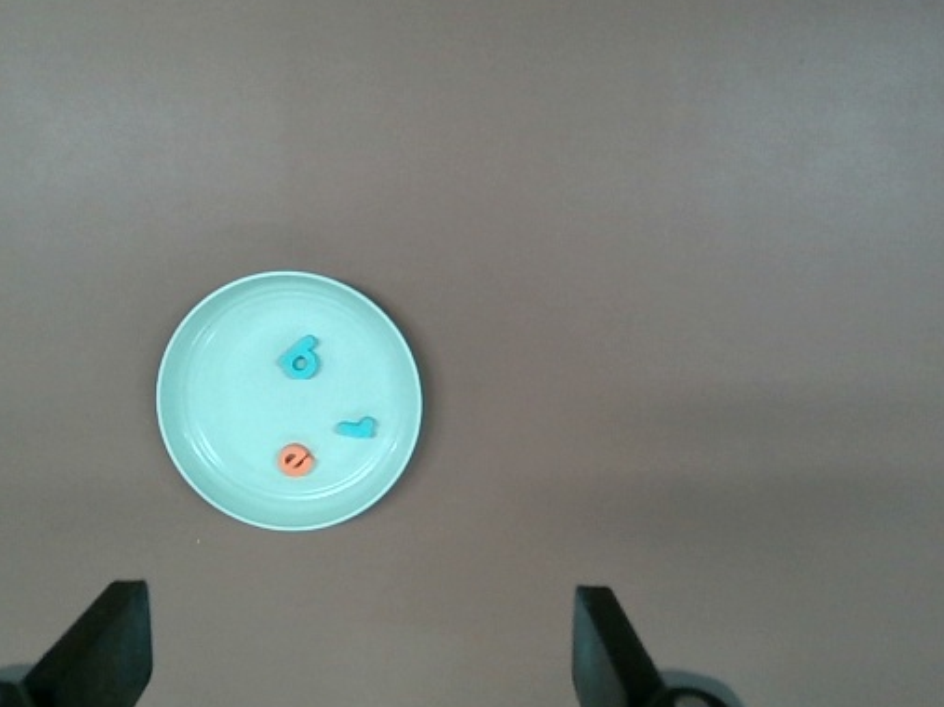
| the green plate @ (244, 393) side relative to gripper (left/right) | Left |
| axial distance tip to the green plate | 39.3 centimetres |
